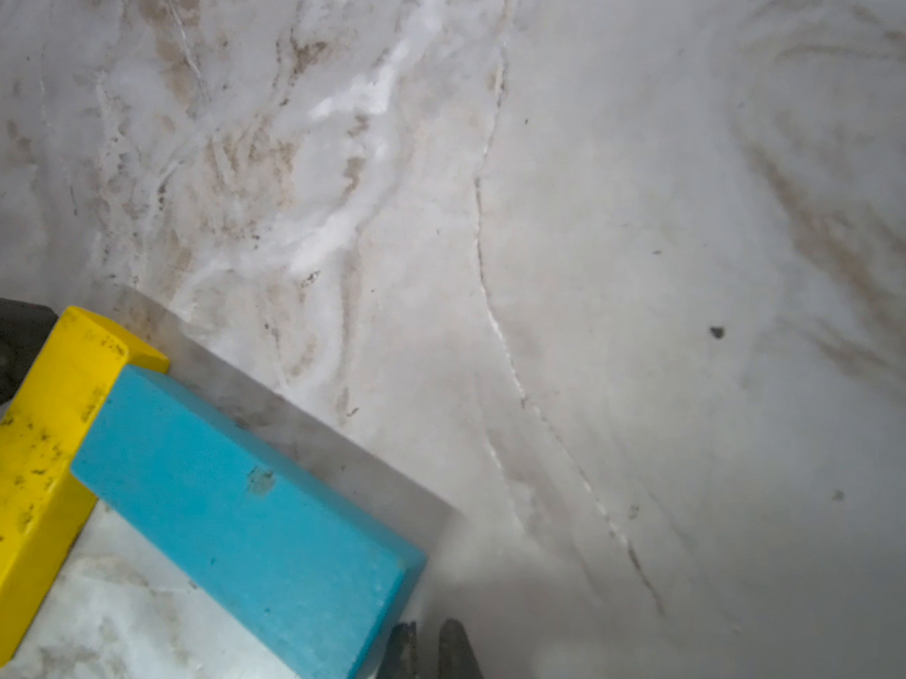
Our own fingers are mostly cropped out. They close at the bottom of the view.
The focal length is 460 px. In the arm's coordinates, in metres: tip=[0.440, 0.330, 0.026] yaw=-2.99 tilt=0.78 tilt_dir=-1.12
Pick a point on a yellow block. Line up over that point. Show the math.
Yellow block: pixel (12, 497)
Spot straight below the gripper: (437, 644)
Gap right in the image ≈ -0.111 m
Gap up in the image ≈ 0.028 m
Image right, in the arm's axes = (cos(yaw), sin(yaw)) = (cos(-2.99), sin(-2.99)) = (-0.989, -0.151)
Image up, in the arm's axes = (-sin(yaw), cos(yaw)) = (0.151, -0.989)
Move = gap right × image right + gap up × image up = -0.111 × (-0.989, -0.151) + 0.028 × (0.151, -0.989) = (0.114, -0.011) m
Goal = tip + move = (0.440, 0.330) + (0.114, -0.011) = (0.554, 0.319) m
Length of the move = √(0.114² + (-0.011)²) = 0.115 m
Lined up already (within 0.02 m)? 0.115 ≥ 0.02, so no
